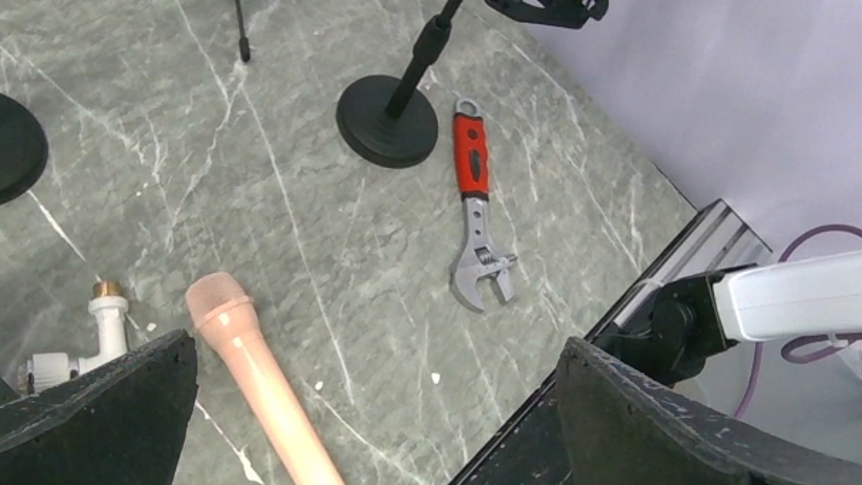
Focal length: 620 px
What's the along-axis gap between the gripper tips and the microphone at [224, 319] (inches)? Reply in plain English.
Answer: To be level with the microphone at [224, 319], the gripper must still advance 7.3 inches.
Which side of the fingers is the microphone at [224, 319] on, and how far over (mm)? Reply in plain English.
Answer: For the fingers to line up with the microphone at [224, 319], the hand should shift 130 millimeters left.
